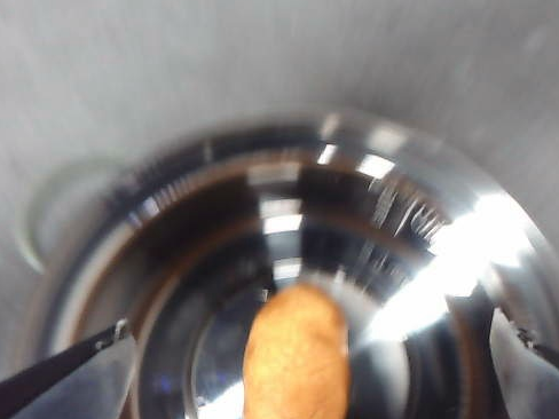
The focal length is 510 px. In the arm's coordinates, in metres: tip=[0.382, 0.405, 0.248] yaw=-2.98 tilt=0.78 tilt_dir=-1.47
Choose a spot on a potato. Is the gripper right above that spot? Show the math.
Potato: at (296, 392)
Where the gripper would land: (298, 388)
Error right in the image ≈ -0.001 m
Error up in the image ≈ -0.001 m
Image right, in the arm's axes = (cos(yaw), sin(yaw)) = (cos(-2.98), sin(-2.98)) = (-0.987, -0.161)
Image up, in the arm's axes = (-sin(yaw), cos(yaw)) = (0.161, -0.987)
Move = error right × image right + error up × image up = -0.001 × (-0.987, -0.161) + (-0.001) × (0.161, -0.987) = (0.001, 0.001) m
New position = tip + move = (0.382, 0.405) + (0.001, 0.001) = (0.383, 0.406) m
Distance to move = √(0.001² + 0.001²) = 0.001 m
Lined up (within 0.02 m)? 0.001 < 0.02, so yes
